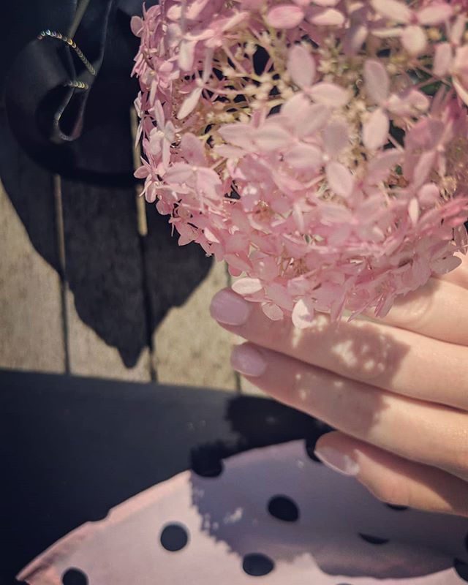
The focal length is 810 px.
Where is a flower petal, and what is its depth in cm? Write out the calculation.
Pixel: (301, 66)
Opposite edges: (296, 44), (306, 86)
Apparent span = sqrt((306 - 296)**2 + (86 - 44)**2) = 43 px
Physical span ~ 1.2 cm
Depth = focal length * physical span / apparent span = 810 * 1.2 / 43 = 22.6 cm
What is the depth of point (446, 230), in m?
0.258
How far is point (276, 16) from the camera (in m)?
0.231
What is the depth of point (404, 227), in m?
0.246
